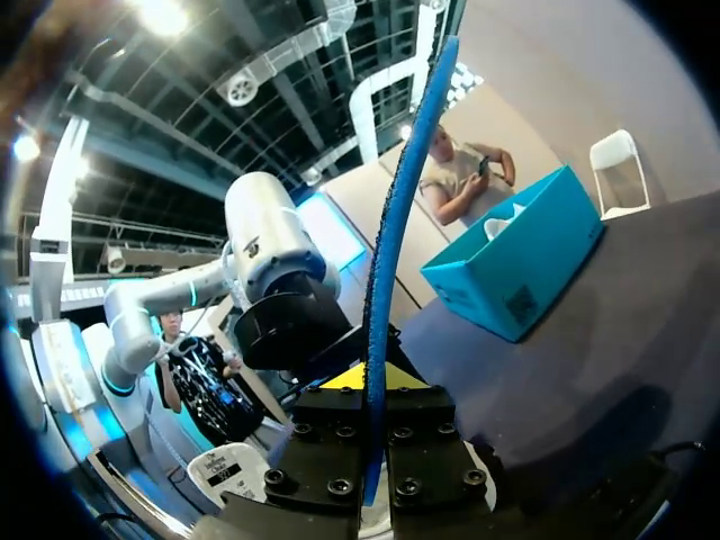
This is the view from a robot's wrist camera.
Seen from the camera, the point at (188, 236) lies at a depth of 4.18 m.
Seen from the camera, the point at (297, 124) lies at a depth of 4.02 m.
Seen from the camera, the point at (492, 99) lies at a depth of 1.66 m.
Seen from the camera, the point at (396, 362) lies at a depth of 0.19 m.
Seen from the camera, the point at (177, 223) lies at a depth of 3.63 m.
